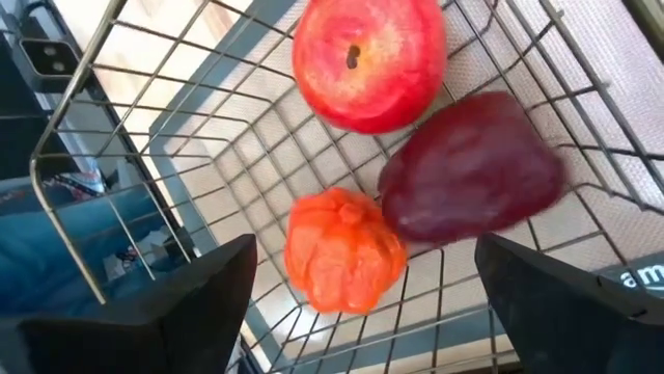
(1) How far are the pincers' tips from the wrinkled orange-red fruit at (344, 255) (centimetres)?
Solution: about 7.4 cm
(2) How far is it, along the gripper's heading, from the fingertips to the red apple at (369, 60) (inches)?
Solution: about 2.4 in
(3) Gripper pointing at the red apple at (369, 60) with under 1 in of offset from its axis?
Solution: no
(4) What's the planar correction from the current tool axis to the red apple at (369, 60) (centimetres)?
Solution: right 0.5 cm, up 5.7 cm
